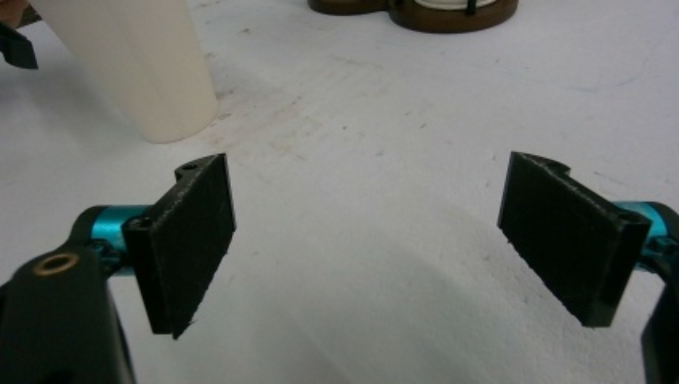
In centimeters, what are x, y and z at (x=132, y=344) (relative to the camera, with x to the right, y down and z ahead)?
(-7.7, 5.7, 12.9)

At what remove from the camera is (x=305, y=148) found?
7.70 inches

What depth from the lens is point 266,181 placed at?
0.181 meters

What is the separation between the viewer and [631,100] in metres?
0.188

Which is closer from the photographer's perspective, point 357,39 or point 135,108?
point 135,108

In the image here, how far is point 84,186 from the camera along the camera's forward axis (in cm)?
19.8

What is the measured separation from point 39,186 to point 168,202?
190 millimetres

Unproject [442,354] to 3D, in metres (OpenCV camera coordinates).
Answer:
(0.034, 0.053, 0.113)

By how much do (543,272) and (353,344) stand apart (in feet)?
0.212

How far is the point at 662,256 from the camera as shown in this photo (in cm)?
6.8

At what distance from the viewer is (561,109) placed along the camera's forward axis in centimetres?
19.0

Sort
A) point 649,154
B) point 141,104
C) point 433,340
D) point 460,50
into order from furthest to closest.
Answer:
point 460,50 > point 141,104 > point 649,154 > point 433,340

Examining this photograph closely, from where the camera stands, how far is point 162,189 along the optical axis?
0.614 ft

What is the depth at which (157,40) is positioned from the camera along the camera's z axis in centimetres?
17.4

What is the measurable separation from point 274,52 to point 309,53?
0.032 meters

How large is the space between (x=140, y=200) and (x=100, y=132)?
0.092 metres

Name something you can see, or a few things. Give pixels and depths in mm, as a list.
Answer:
- cup [136, 64]: 176 mm

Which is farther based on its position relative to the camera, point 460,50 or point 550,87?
point 460,50
